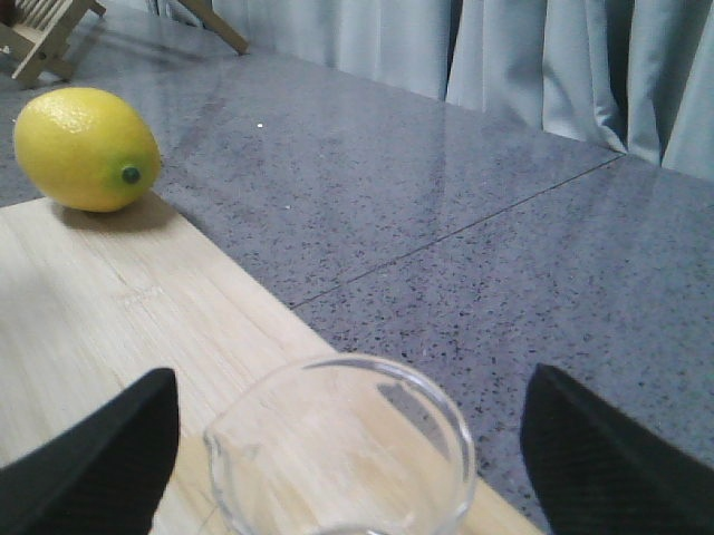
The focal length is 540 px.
Prompt: In a nearest-first ordering of the lemon at (85, 147) and the cup at (343, 445) by distance from the camera, would placing the cup at (343, 445) second be wrong or correct?
(A) correct
(B) wrong
Response: B

Prompt: To slide the lemon at (85, 147) toward the cup at (343, 445), which way should I push it, left or right, from the camera's view?
(A) right
(B) left
Response: A

Prompt: If a robot mixed up left and right and fetched what it thought was the right one of the lemon at (85, 147) and the cup at (343, 445) in this image, which would it bring, the cup at (343, 445) or the lemon at (85, 147)?
(A) the cup
(B) the lemon
Response: B

Prompt: Comparing closeness to the camera, which of these claims is a mistake: the cup at (343, 445) is nearer or the lemon at (85, 147) is nearer?
(A) the cup is nearer
(B) the lemon is nearer
Response: B

